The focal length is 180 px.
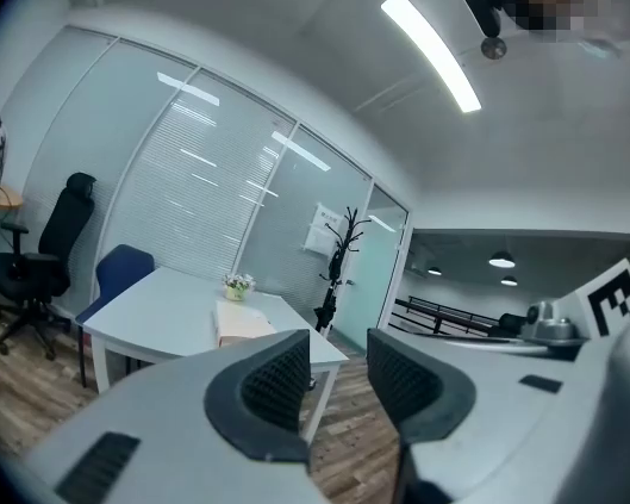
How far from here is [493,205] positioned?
1.481 meters

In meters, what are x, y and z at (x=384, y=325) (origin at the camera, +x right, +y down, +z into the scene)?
(0.919, 1.029, 2.252)

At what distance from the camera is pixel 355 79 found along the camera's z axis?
1.589 meters

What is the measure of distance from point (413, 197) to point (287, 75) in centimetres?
232.0

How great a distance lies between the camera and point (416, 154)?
2.348m

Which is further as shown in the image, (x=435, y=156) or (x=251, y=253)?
(x=435, y=156)

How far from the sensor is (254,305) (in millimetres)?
1127

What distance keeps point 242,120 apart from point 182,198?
796 millimetres

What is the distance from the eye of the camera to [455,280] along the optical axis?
5189mm

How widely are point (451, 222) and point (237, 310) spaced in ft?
8.228

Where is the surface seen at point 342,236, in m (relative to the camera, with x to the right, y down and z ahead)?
(0.284, -0.161, 1.838)

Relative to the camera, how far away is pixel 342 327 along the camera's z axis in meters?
2.583

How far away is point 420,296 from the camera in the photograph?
6.170 m

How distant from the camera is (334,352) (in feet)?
2.627

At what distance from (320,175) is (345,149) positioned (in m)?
0.477

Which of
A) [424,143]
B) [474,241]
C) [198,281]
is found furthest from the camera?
[474,241]

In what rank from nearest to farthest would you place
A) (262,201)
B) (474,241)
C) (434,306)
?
(262,201) → (474,241) → (434,306)

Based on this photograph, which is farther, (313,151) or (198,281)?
(313,151)

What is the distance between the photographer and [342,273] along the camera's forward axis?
1903 mm

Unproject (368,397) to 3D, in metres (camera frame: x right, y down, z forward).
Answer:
(0.471, 1.423, 1.434)

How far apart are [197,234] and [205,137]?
2.462ft

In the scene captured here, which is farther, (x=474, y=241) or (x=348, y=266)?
(x=474, y=241)

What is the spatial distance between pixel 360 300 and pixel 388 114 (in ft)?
8.756
